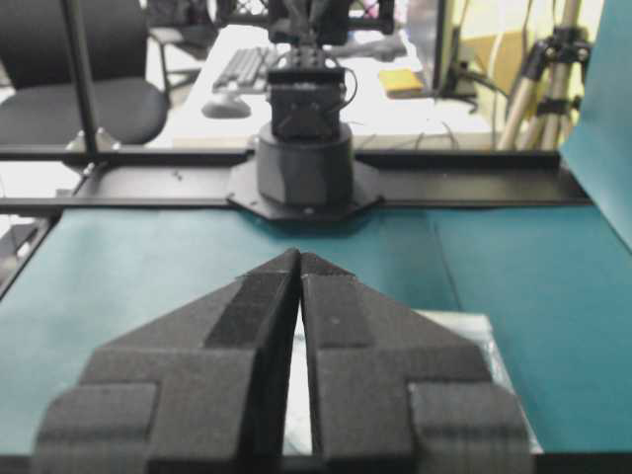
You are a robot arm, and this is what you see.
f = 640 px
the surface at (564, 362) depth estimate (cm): 56.6
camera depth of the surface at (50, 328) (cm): 59.7
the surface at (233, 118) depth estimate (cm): 112.9
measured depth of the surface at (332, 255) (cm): 70.9
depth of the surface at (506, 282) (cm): 66.8
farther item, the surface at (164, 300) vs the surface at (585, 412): surface at (164, 300)
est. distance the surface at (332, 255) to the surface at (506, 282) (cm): 18.6
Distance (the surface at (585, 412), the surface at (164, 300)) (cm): 39.2
